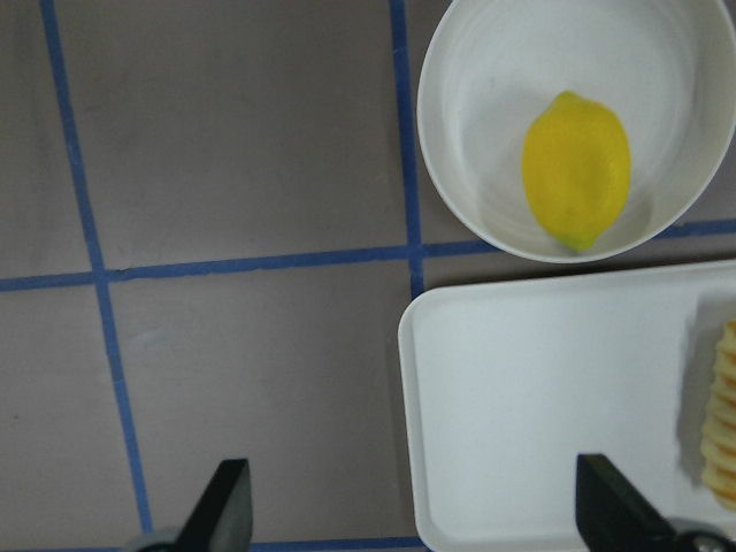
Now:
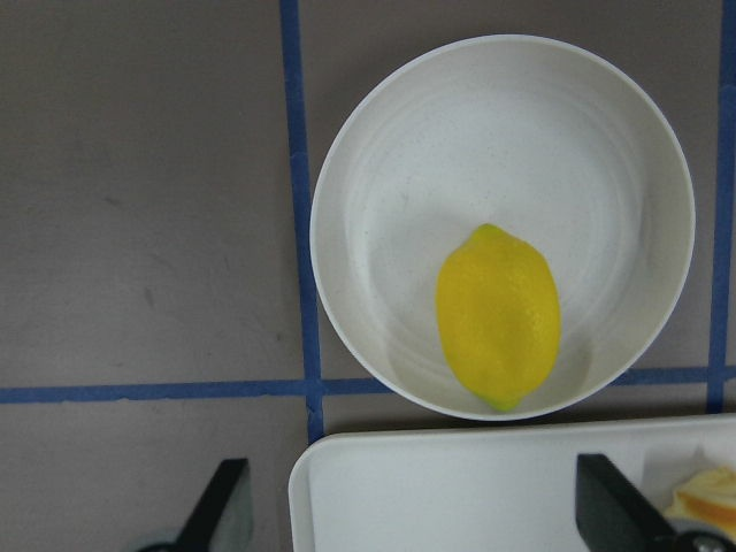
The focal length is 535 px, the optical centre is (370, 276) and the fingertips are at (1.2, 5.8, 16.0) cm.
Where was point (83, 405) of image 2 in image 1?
[225, 276]
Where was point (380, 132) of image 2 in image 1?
[471, 23]
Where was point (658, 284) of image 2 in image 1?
[709, 141]
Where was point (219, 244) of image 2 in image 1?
[334, 131]
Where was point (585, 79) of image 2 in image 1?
out of view
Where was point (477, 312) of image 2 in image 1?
[562, 158]
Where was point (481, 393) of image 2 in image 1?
[563, 233]
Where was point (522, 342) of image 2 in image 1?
[601, 179]
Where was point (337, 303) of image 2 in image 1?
[438, 170]
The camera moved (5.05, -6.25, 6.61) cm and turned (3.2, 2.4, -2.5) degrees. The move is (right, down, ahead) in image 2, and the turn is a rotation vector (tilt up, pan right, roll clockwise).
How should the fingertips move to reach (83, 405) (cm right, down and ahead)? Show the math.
Same point in image 1: (225, 276)
Lens distortion: small
With the camera's turn undone = (225, 276) rotated by (-3.2, -2.4, 2.5) degrees = (200, 299)
Parallax in x = 200 - 83 = 117 px
Pixels from centre = 200 - 370 = -170 px
Depth = (focal length · move right - pixels from centre · move ahead) / parallax = (535 · 5.05 - (-170) · 6.61) / 117 = (2701.75 - (-1123.7)) / 117 = 3825.45 / 117 = 32.7 cm
Right of the camera = (x - centre x) · depth / focal length = (83 - 370) · 32.7 / 535 = -17.5 cm
Down from the camera = (y - centre y) · depth / focal length = (405 - 276) · 32.7 / 535 = 7.9 cm
From the fingertips = (right, down, depth) - fingertips = (-17.5, 7.9, 32.7) - (1.2, 5.8, 16.0) = (-18.7, 2.1, 16.7) cm
Would the fingertips close on that exact spot? no
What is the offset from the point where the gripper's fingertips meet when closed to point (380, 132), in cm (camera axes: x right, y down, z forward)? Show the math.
Same point in image 1: (471, 23)
Lens distortion: small
With the camera's turn undone = (471, 23) rotated by (-3.2, -2.4, 2.5) degrees = (456, 64)
Parallax in x = 456 - 380 = 76 px
Pixels from centre = 456 - 370 = 86 px
Depth = (focal length · move right - pixels from centre · move ahead) / parallax = (535 · 5.05 - 86 · 6.61) / 76 = (2701.75 - 568.46) / 76 = 2133.29 / 76 = 28.1 cm
Right of the camera = (x - centre x) · depth / focal length = (380 - 370) · 28.1 / 535 = 0.5 cm
Down from the camera = (y - centre y) · depth / focal length = (132 - 276) · 28.1 / 535 = -7.6 cm
From the fingertips = (right, down, depth) - fingertips = (0.5, -7.6, 28.1) - (1.2, 5.8, 16.0) = (-0.7, -13.4, 12.1) cm
Would the fingertips close on that exact spot? no
